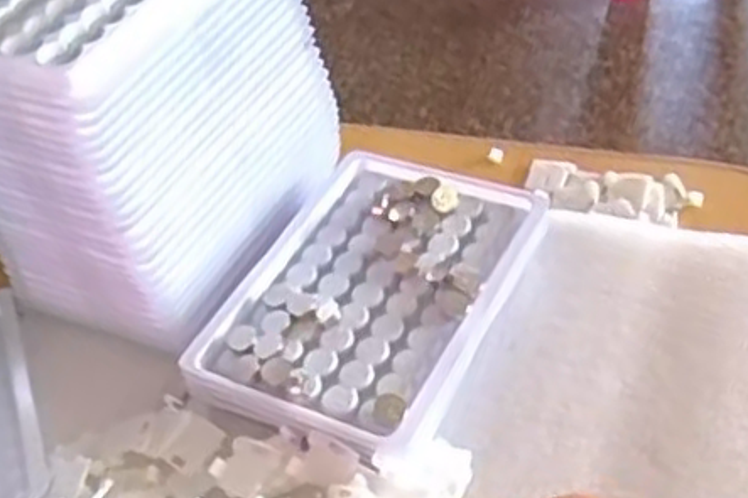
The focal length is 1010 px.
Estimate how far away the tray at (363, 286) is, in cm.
39.5
